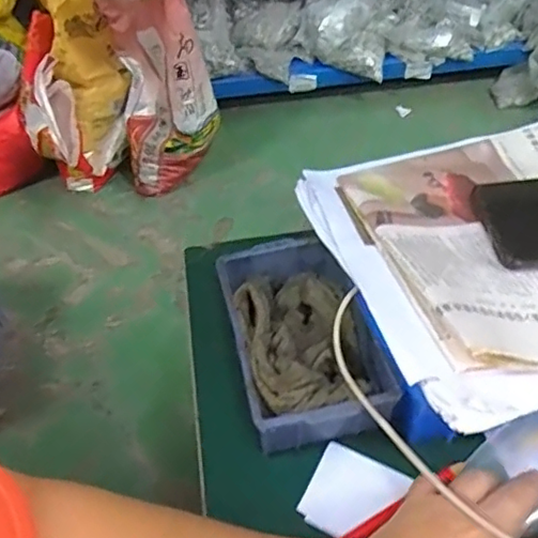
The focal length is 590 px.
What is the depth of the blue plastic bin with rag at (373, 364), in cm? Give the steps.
Opposite edges: (284, 237), (335, 440)
Real span ≈ 15.1 cm
Span in pixels = √((335 - 284)² + (440 - 237)²) = 209 px
Distance = focal length · real span / span in pixels = 590 · 15.1 / 209 = 42.6 cm
